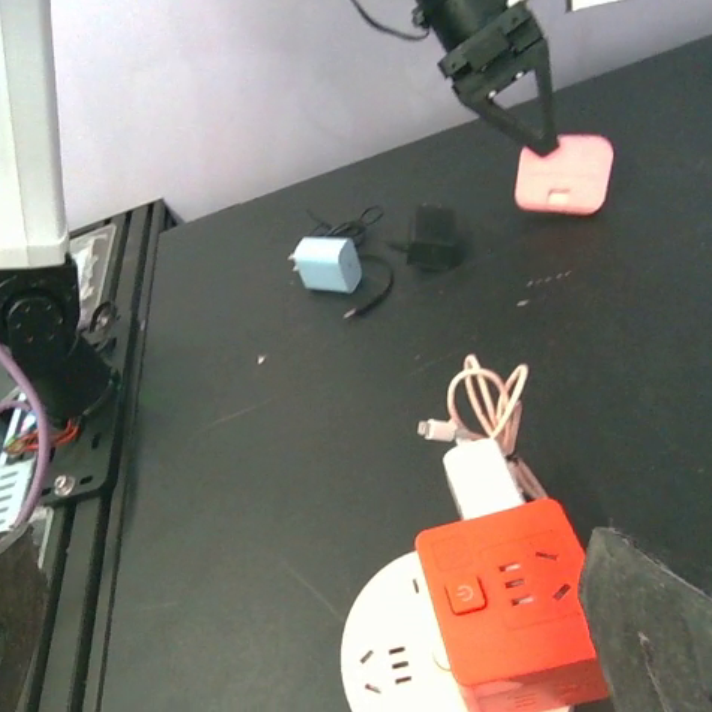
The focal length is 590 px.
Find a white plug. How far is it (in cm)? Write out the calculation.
Position in the image: (477, 479)
Edges: (449, 488), (506, 465)
Span in the image = √((506 - 449)² + (488 - 465)²) = 61 px
Actual span ≈ 2.7 cm
Distance = focal length · actual span / span in the image = 590 · 2.7 / 61 = 26.1 cm
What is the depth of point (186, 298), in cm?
56.2
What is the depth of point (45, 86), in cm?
34.5
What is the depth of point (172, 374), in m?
0.49
